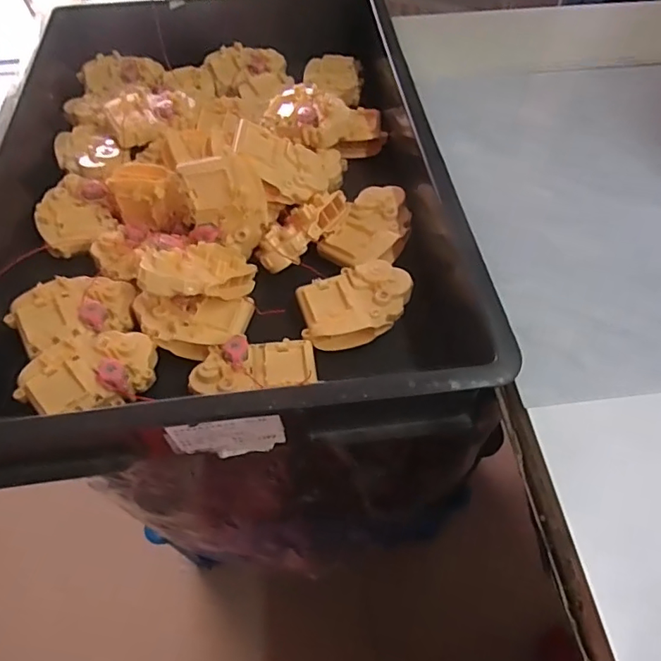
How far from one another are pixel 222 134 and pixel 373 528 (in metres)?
0.450

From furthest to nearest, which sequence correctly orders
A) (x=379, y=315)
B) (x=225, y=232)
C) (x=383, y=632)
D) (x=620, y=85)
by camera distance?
(x=383, y=632) > (x=620, y=85) > (x=225, y=232) > (x=379, y=315)

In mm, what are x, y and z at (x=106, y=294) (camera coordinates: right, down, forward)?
(-191, -29, 461)

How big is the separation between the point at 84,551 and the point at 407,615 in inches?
24.71

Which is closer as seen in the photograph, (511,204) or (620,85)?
(511,204)

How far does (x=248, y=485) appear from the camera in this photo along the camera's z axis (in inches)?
18.89

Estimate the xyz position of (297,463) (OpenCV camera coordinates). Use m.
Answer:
(-0.029, 0.117, 0.458)

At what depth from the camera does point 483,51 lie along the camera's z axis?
630 mm

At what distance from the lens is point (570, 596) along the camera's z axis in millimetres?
298

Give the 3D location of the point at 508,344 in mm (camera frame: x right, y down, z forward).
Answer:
(120, 10, 352)

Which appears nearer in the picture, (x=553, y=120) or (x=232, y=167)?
(x=232, y=167)

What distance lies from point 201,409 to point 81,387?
5.48 inches

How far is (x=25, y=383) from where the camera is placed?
1.336 feet

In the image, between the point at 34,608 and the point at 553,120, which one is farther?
the point at 34,608

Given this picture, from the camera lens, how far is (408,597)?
87.4 cm

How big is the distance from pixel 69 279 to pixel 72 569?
0.778 m

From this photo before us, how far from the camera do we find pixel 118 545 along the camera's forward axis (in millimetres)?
1000

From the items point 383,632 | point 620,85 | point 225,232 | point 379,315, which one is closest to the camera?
point 379,315

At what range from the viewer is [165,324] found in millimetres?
442

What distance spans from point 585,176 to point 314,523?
1.454 ft

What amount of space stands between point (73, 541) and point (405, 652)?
0.663 m

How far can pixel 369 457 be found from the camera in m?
0.485

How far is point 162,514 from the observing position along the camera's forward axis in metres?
0.541
